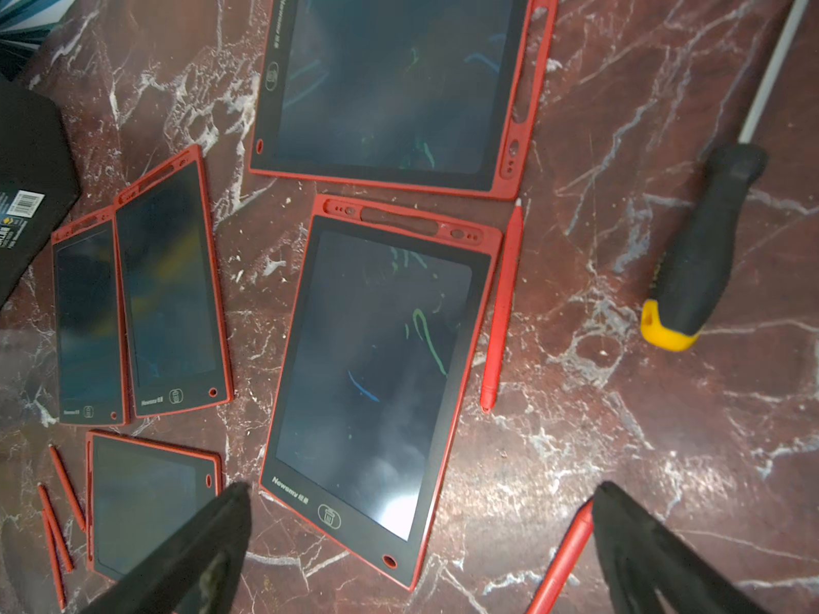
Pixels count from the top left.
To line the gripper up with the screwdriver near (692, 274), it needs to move 0.115 metres to the right.
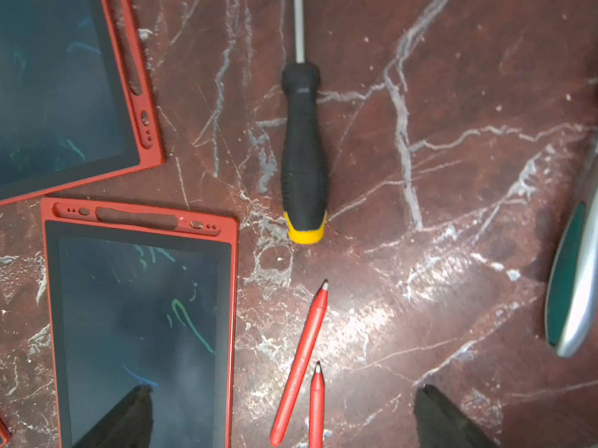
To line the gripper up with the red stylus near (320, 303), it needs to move 0.023 metres to the right.
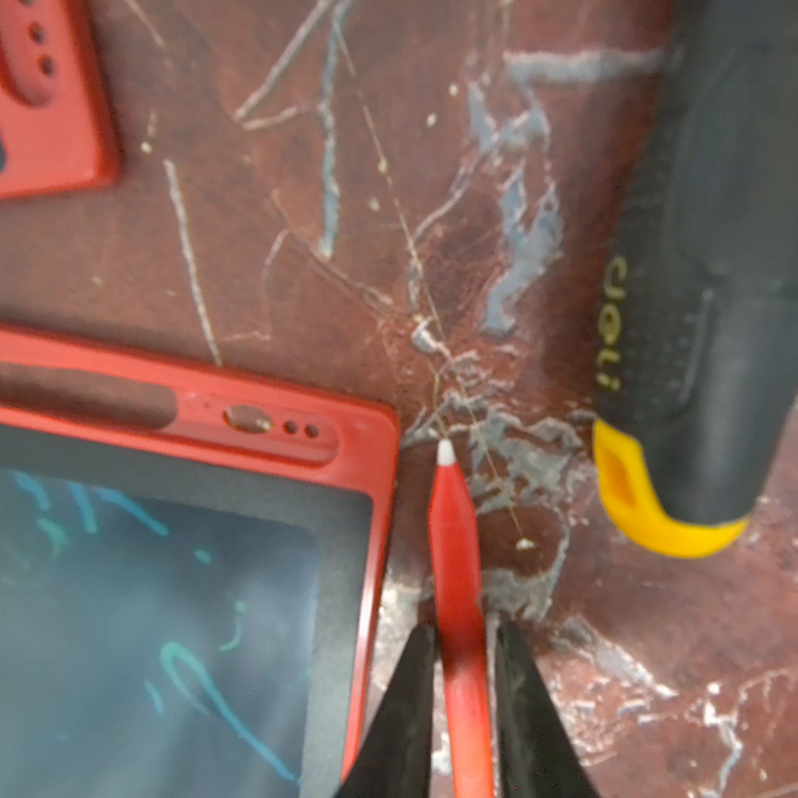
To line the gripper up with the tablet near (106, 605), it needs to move 0.074 metres to the left.
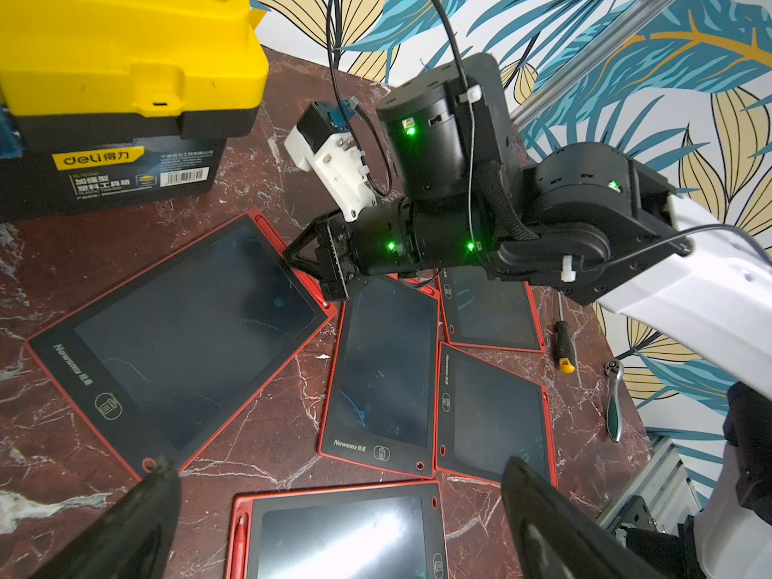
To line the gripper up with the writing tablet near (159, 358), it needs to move 0.150 metres to the left.
